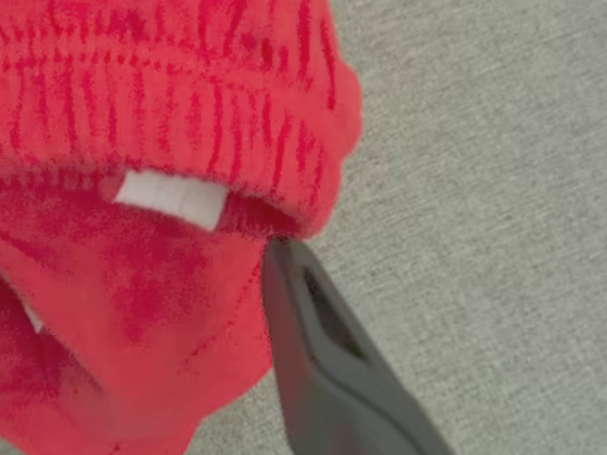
Find the distance between the spot at pixel column 582, row 440 and the camera. Report lengths in centimeters. A rough figure will do. Just the number. -> 20
For this image, determine the depth of the spot at pixel column 597, row 136. Report lengths in centimeters. A rough figure will do. Just the number. -> 22
distance from camera to the spot at pixel column 537, row 256 in centimeters? A rough figure will do. Just the number. -> 21
